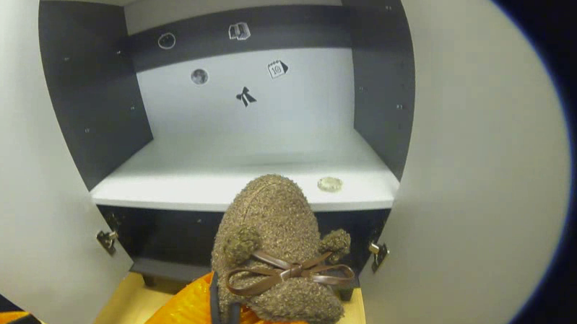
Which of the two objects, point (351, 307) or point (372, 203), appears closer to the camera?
point (372, 203)

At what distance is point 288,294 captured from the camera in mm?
92

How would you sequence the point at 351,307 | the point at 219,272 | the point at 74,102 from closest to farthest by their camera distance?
the point at 219,272 → the point at 74,102 → the point at 351,307

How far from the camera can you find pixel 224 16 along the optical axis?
39.0cm

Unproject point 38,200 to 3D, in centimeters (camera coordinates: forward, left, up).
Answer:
(15.8, 31.4, -5.2)

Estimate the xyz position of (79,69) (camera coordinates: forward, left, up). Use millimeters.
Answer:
(246, 345, 204)

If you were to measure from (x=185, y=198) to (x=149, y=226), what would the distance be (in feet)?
0.872

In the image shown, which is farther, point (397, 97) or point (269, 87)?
point (269, 87)

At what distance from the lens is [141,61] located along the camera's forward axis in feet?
1.367

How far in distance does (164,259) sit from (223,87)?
1.436 feet

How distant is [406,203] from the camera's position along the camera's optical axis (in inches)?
9.58

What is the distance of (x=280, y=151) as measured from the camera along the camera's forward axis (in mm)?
413

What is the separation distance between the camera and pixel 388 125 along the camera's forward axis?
13.03 inches

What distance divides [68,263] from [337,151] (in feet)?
1.615

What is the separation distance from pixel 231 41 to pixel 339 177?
0.377 meters

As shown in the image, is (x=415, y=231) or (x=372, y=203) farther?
(x=372, y=203)

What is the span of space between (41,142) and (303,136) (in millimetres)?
475

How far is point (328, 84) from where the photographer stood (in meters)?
0.475

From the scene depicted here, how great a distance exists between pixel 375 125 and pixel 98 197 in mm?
489

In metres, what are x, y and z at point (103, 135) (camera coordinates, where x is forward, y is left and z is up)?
(0.325, 0.337, 0.066)

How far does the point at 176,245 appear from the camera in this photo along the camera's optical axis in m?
0.415

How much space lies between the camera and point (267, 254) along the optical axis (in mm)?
114

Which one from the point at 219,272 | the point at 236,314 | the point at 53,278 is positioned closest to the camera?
the point at 236,314
